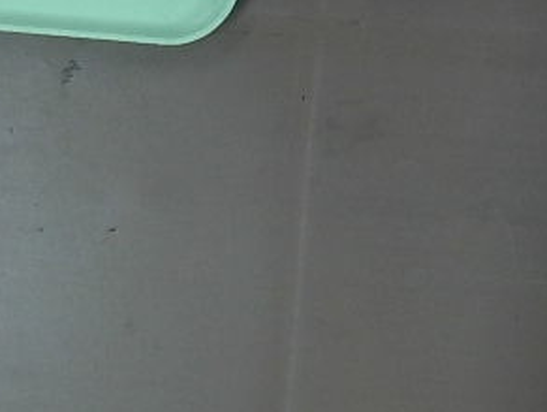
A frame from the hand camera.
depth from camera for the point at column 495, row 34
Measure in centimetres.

Roughly 43 cm

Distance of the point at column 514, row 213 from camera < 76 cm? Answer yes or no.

Yes

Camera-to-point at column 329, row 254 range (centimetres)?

Roughly 45 cm

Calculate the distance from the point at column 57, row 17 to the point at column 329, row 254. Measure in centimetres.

Roughly 18 cm

